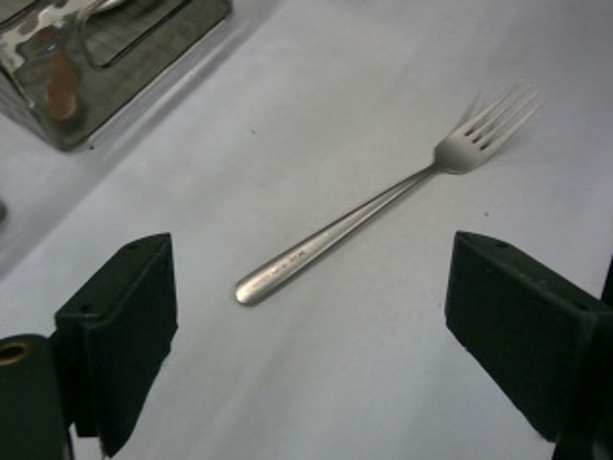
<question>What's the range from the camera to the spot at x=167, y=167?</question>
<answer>~0.217 m</answer>
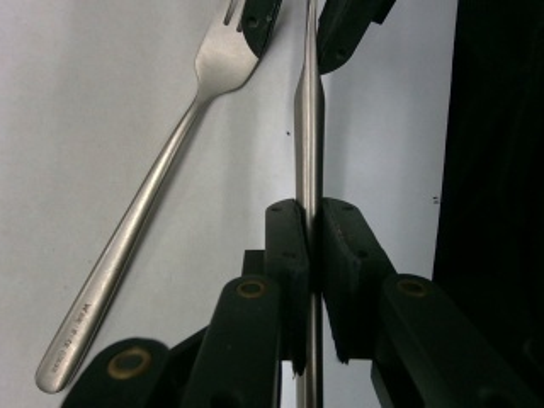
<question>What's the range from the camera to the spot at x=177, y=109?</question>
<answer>~0.148 m</answer>
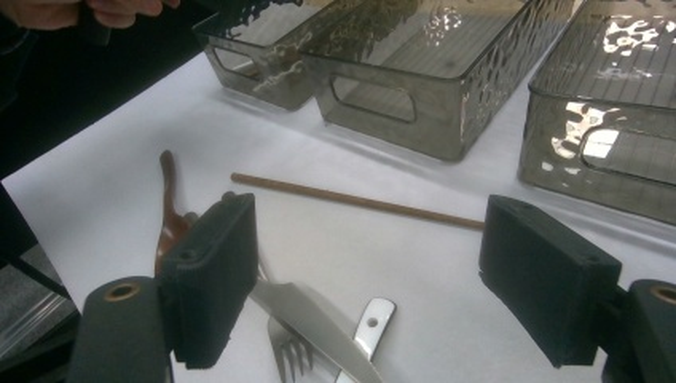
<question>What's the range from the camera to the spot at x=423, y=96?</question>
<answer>~0.243 m</answer>
